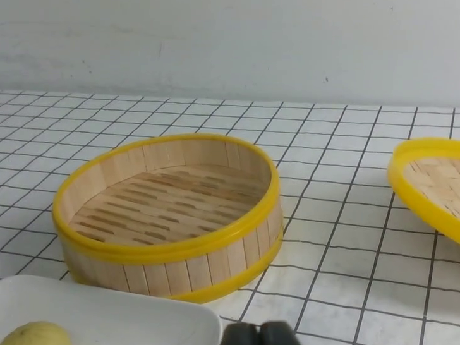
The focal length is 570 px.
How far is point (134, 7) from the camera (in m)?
0.839
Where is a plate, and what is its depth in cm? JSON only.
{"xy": [146, 338], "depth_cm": 45.8}
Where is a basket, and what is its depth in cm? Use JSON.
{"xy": [169, 213], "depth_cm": 57.0}
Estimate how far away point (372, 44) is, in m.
0.764
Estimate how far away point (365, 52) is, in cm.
77.3
